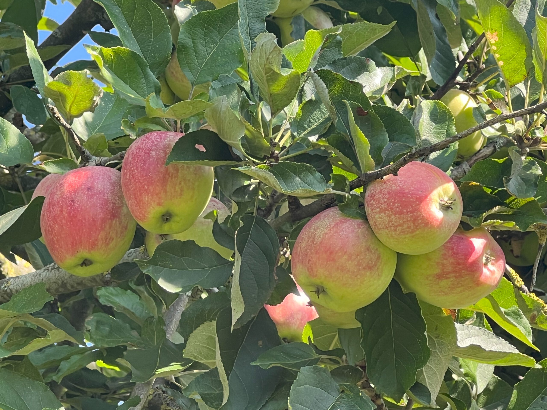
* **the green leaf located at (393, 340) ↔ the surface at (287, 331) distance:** 16 centimetres
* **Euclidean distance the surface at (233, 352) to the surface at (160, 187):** 14 centimetres
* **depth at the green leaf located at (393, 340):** 62 centimetres
